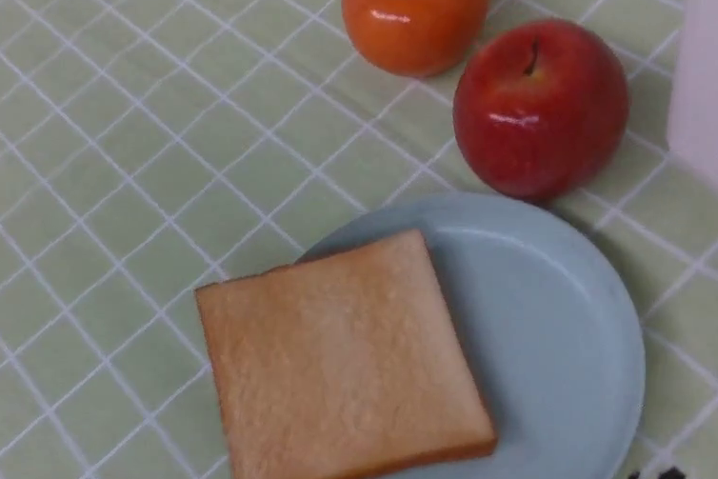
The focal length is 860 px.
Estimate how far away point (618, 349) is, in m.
0.392
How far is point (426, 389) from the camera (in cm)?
39.2
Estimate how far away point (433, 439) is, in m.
0.381
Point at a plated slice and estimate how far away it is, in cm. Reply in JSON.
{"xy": [337, 365], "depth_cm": 41.1}
